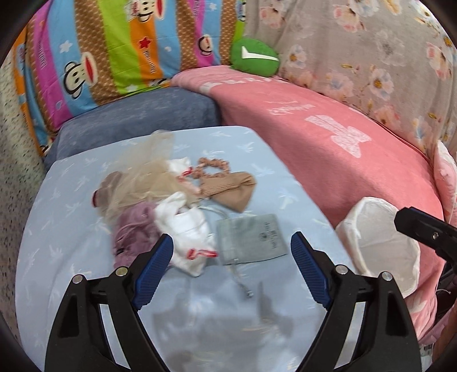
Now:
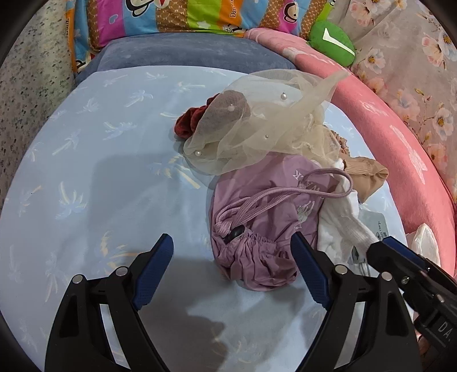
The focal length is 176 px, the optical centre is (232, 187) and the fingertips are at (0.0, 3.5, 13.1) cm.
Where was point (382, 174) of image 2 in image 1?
[246, 182]
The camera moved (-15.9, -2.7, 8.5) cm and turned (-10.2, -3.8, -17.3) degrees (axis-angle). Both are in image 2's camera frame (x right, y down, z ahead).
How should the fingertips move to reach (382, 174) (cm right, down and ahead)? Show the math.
In image 1: (246, 182)
Lens distortion: too large to triangulate
Depth ≈ 17.8 cm
Right of the camera ≈ 20.8 cm
Down from the camera ≈ -1.8 cm
From the fingertips = (right, down, depth) − fingertips = (20.8, -1.8, 17.8) − (0.0, 3.5, 13.1) = (20.8, -5.3, 4.7) cm
Between the fingers? no
